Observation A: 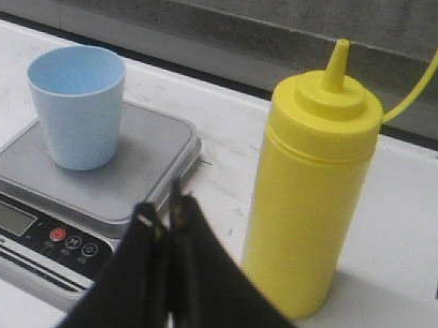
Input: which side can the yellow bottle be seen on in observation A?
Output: Right
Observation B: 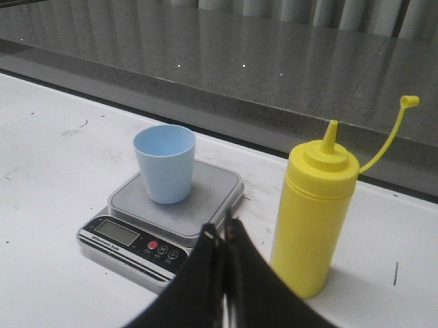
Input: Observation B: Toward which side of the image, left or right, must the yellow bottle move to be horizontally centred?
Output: Left
